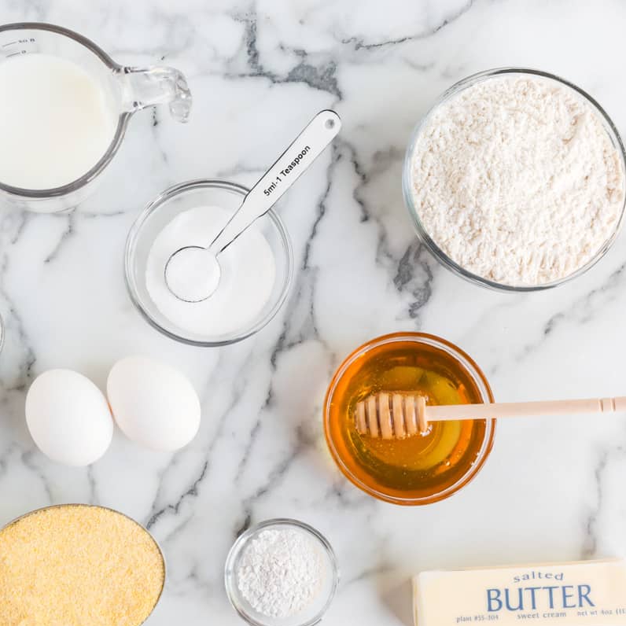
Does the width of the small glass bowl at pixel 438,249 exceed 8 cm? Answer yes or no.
yes
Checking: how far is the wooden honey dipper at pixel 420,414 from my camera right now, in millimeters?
approximately 588 mm
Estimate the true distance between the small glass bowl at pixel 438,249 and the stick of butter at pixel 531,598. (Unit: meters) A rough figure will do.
approximately 0.19 m
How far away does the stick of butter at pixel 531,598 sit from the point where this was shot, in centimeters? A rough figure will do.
approximately 62 cm
